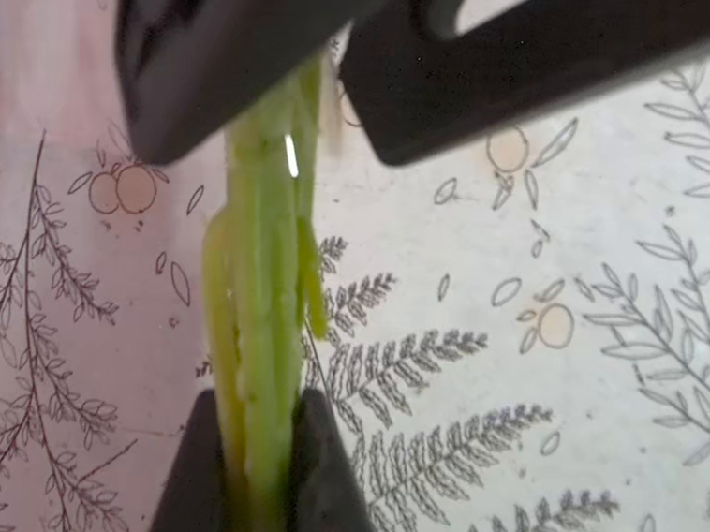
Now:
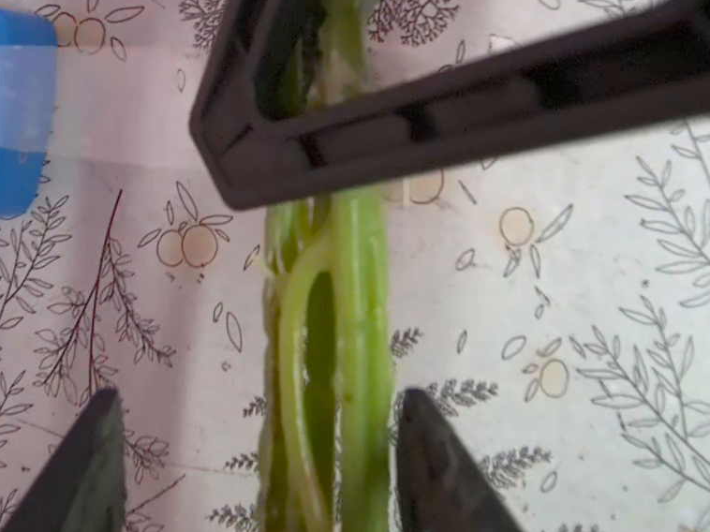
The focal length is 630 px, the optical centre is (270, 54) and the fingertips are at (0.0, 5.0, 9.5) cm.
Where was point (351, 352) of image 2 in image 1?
[254, 348]
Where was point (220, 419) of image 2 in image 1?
[171, 379]
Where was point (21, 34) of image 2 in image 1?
out of view
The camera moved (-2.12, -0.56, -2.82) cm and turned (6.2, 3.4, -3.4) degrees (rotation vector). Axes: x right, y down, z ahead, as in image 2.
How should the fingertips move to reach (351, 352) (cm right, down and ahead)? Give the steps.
Match in image 1: (254, 348)
Lens distortion: small
Corrected for the turn = (254, 348) rotated by (-6.2, -3.4, 3.4) degrees = (194, 435)
Disparity in x = 194 − 351 = -157 px
Pixels from centre = 194 − 270 = -76 px
Depth = (focal length × move right − pixels from centre × move ahead) / disparity = (630 × (-2.12) − (-76) × (-2.82)) / (-157) = (-1335.6 − 214.32) / (-157) = -1549.92 / (-157) = 9.9 cm
Right of the camera ≈ 1.3 cm
Down from the camera ≈ 4.4 cm
Offset = (right, down, depth) − fingertips = (1.3, 4.4, 9.9) − (0.0, 5.0, 9.5) = (1.3, -0.6, 0.4) cm
If I closed now, would that point be between the fingertips? maybe
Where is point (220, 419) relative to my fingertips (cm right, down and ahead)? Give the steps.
Match in image 1: (171, 379)
Lens distortion: small
Corrected for the turn = (171, 379) rotated by (-6.2, -3.4, 3.4) degrees = (102, 467)
Disparity in x = 102 − 220 = -118 px
Pixels from centre = 102 − 270 = -168 px
Depth = (focal length × move right − pixels from centre × move ahead) / disparity = (630 × (-2.12) − (-168) × (-2.82)) / (-118) = (-1335.6 − 473.76) / (-118) = -1809.36 / (-118) = 15.3 cm
Right of the camera ≈ -1.2 cm
Down from the camera ≈ 8.3 cm
Offset = (right, down, depth) − fingertips = (-1.2, 8.3, 15.3) − (0.0, 5.0, 9.5) = (-1.2, 3.3, 5.8) cm
If I closed now, would that point be between the fingertips? no
